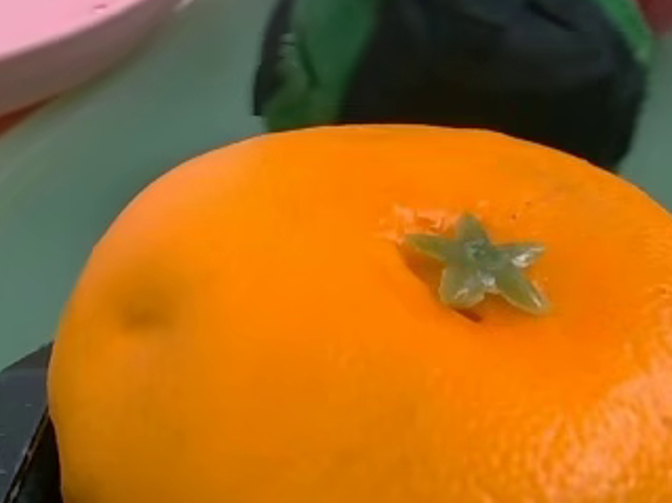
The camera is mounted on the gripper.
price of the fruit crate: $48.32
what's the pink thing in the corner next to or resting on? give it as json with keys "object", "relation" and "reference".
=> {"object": "pink rounded thing", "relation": "on", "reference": "green surface"}
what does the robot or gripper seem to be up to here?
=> it seems to be reaching for or handling an orange fruit.
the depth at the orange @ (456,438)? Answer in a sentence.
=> The estimated depth of the orange @ (456,438) from the camera is 5.7 cm.
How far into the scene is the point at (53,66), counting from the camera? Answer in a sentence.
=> From the viewpoint of this photo, the point at (53,66) is 16.4 cm away.
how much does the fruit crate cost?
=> the fruit crate costs $48.32.
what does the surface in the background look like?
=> it's a plain, muted green surface.
